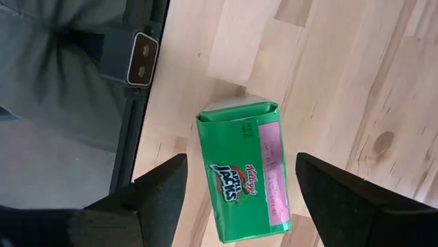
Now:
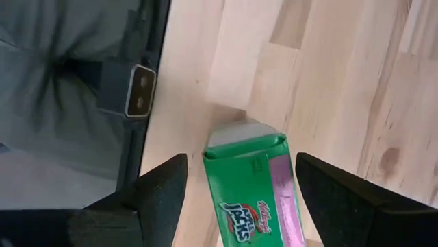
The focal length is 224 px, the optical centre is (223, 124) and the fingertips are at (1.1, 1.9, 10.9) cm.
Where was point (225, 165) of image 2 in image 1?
[217, 128]
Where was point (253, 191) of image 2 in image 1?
[242, 154]
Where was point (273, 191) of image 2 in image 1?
[261, 155]
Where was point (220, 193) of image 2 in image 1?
[210, 155]
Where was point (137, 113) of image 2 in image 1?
[139, 82]
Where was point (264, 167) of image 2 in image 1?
[254, 132]
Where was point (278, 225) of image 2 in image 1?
[264, 188]
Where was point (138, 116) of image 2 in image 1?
[139, 84]
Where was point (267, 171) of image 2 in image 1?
[256, 136]
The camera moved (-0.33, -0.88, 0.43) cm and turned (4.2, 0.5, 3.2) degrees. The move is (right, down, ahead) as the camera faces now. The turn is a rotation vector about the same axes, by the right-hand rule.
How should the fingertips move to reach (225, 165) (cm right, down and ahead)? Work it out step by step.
Same point in image 1: (217, 128)
Lens distortion: small
With the camera's turn undone = (217, 128) rotated by (-4.2, -0.5, -3.2) degrees = (216, 145)
Shift in y = 145 - 165 = -20 px
Pixels from centre = 145 - 124 = 21 px
Depth = (focal length * move down - pixels from centre * move ahead) / shift = (224 * (-0.88) - 21 * 0.43) / (-20) = (-197.12 - 9.03) / (-20) = -206.15 / (-20) = 10.3 cm
Right of the camera = (x - centre x) * depth / focal length = (225 - 223) * 10.3 / 224 = 0.1 cm
Down from the camera = (y - centre y) * depth / focal length = (165 - 124) * 10.3 / 224 = 1.9 cm
From the fingertips = (right, down, depth) - fingertips = (0.1, 1.9, 10.3) - (1.1, 1.9, 10.9) = (-1.0, 0.0, -0.6) cm
If I closed now, would that point be between the fingertips? yes
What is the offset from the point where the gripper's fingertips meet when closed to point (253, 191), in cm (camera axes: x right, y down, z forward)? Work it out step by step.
Same point in image 1: (242, 154)
Lens distortion: small
With the camera's turn undone = (242, 154) rotated by (-4.2, -0.5, -3.2) degrees = (242, 170)
Shift in y = 170 - 191 = -21 px
Pixels from centre = 170 - 124 = 46 px
Depth = (focal length * move down - pixels from centre * move ahead) / shift = (224 * (-0.88) - 46 * 0.43) / (-21) = (-197.12 - 19.78) / (-21) = -216.9 / (-21) = 10.3 cm
Right of the camera = (x - centre x) * depth / focal length = (253 - 223) * 10.3 / 224 = 1.4 cm
Down from the camera = (y - centre y) * depth / focal length = (191 - 124) * 10.3 / 224 = 3.1 cm
From the fingertips = (right, down, depth) - fingertips = (1.4, 3.1, 10.3) - (1.1, 1.9, 10.9) = (0.3, 1.2, -0.6) cm
If I closed now, would that point be between the fingertips? yes
